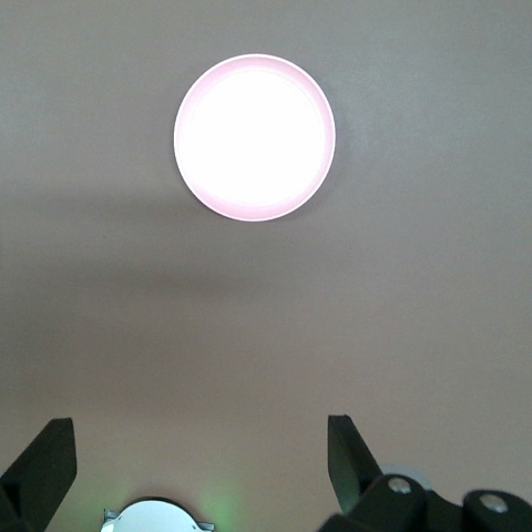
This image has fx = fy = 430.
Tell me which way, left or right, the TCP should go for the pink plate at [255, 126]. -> right
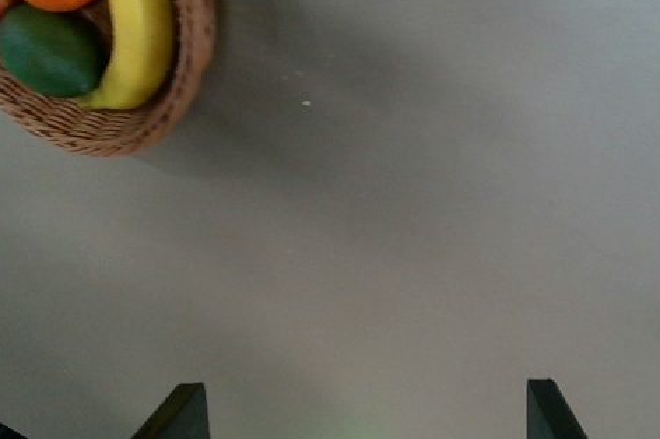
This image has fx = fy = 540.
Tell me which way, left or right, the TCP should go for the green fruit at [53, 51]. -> left
